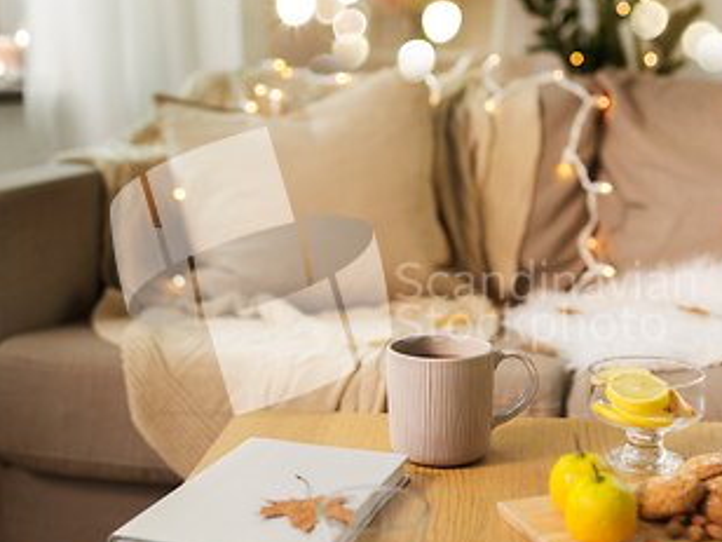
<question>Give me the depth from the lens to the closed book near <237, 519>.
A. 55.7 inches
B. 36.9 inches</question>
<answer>B</answer>
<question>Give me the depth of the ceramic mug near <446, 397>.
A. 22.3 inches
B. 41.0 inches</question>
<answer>B</answer>
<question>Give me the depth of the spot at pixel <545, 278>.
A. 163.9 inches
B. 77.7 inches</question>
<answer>B</answer>
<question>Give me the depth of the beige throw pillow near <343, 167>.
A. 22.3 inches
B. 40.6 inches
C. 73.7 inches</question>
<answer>C</answer>
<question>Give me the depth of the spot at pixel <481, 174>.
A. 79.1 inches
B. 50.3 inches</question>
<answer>A</answer>
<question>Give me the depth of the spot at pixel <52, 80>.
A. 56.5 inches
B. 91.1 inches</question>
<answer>B</answer>
